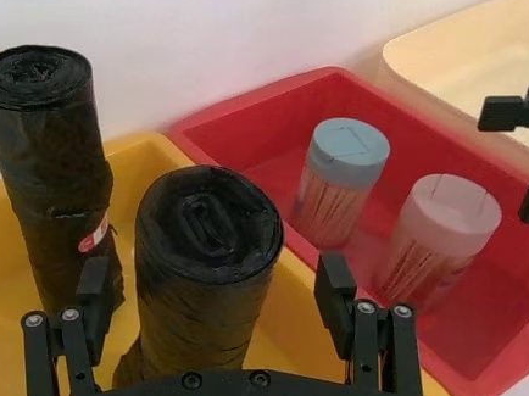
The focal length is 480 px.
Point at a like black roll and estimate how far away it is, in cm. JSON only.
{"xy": [50, 145], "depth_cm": 18.9}
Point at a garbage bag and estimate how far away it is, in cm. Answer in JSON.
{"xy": [202, 236], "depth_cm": 14.0}
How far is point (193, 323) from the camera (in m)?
0.15
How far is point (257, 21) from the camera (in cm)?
34.2
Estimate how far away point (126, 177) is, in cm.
32.8
